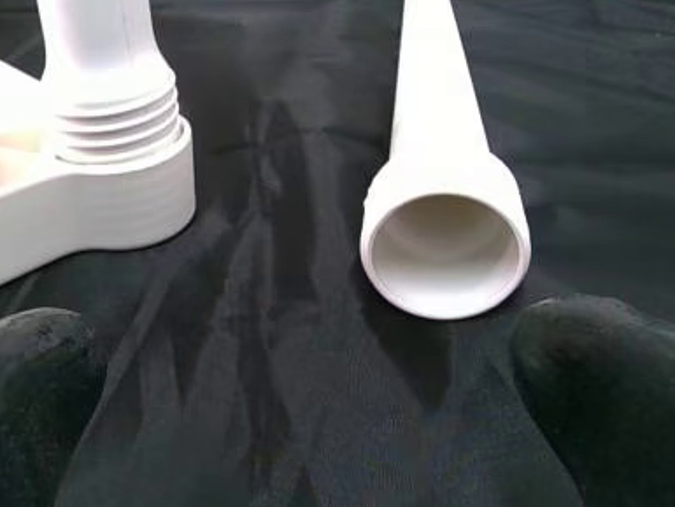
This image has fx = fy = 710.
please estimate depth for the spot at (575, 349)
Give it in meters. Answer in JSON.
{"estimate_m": 0.089}
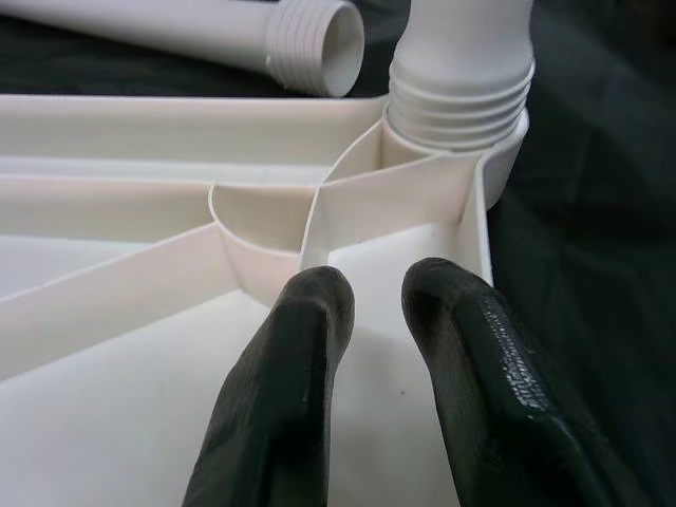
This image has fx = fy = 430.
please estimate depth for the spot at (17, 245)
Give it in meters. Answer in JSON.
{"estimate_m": 0.191}
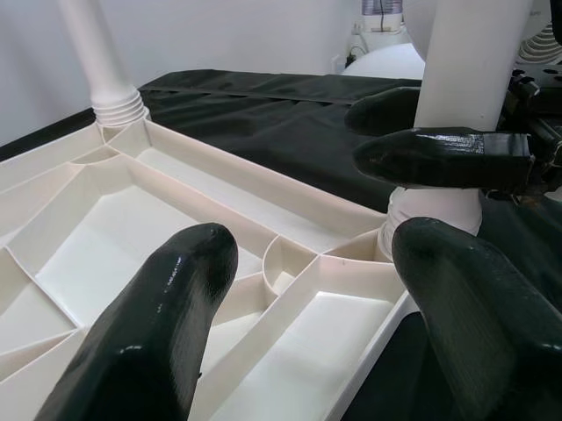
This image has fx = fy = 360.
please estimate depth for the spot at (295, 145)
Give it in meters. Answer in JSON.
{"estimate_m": 0.370}
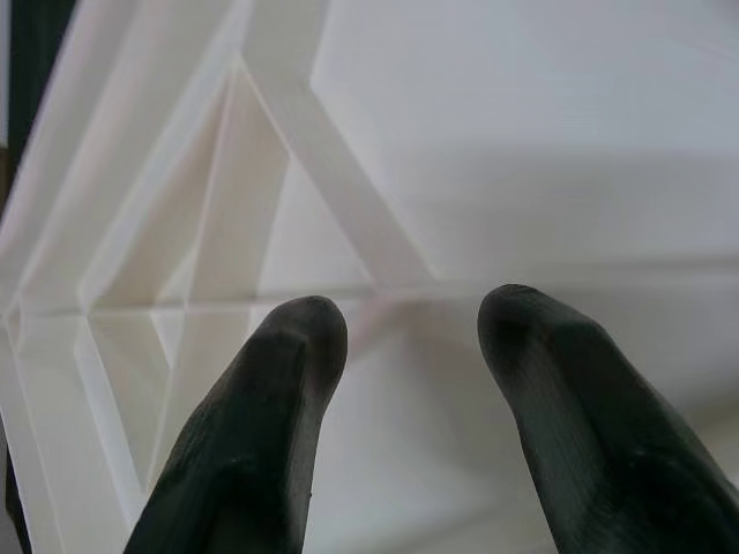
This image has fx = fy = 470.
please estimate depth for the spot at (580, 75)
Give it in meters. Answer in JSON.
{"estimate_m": 0.100}
